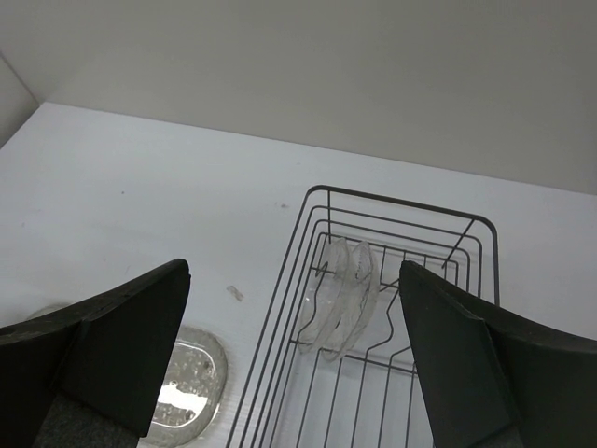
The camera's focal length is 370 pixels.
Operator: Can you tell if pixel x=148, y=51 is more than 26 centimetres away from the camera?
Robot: yes
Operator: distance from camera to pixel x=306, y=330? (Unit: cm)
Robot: Maybe 50.2 centimetres.
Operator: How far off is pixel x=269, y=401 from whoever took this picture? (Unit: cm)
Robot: About 45.6 centimetres from the camera.
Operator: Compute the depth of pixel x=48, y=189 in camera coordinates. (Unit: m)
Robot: I'd estimate 0.642 metres.
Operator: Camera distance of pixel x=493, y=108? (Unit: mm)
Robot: Roughly 530 millimetres.
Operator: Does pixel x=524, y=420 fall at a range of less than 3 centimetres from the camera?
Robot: no
